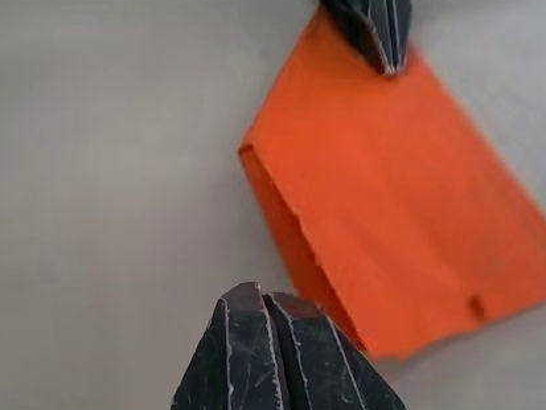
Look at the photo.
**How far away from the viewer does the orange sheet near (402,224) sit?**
Around 15 cm

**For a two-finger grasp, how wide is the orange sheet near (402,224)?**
Around 10 cm

